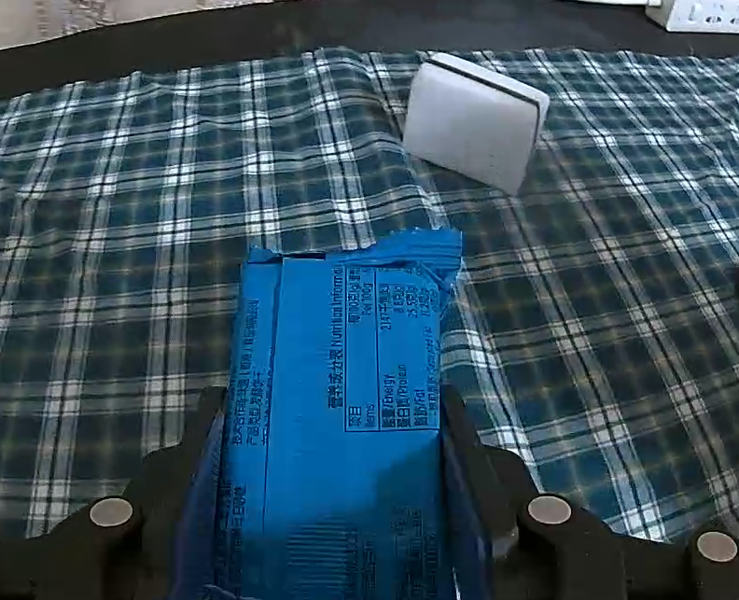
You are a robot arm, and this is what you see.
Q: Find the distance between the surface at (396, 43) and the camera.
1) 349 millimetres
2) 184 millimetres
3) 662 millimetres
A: 1)
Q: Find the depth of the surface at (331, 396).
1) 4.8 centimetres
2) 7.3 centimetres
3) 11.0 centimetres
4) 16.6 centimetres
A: 3)
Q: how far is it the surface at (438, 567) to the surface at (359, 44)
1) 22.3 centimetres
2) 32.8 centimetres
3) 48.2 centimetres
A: 2)
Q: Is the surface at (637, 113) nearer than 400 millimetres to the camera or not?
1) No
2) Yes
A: 2)
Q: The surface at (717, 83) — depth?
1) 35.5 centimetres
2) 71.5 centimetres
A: 1)
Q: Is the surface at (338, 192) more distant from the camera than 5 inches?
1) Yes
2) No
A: 1)
